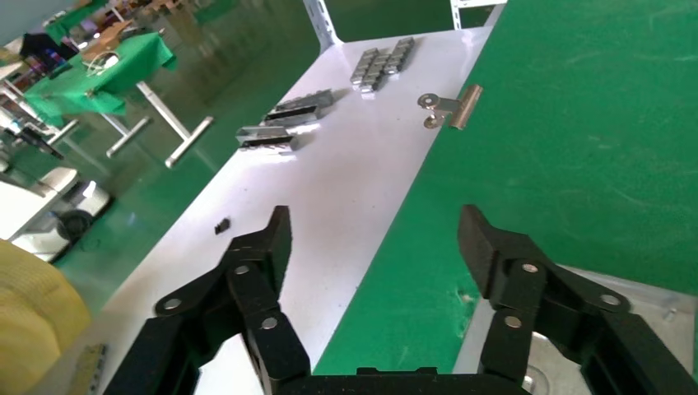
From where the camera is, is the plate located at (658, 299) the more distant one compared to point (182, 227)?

No.

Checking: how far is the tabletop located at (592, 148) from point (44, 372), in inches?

About 28.2in.

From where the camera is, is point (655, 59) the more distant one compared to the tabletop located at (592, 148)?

Yes.

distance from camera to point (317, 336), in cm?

39.2cm or so.

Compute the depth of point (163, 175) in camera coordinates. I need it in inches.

Its depth is about 92.1in.

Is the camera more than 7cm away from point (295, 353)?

Yes.

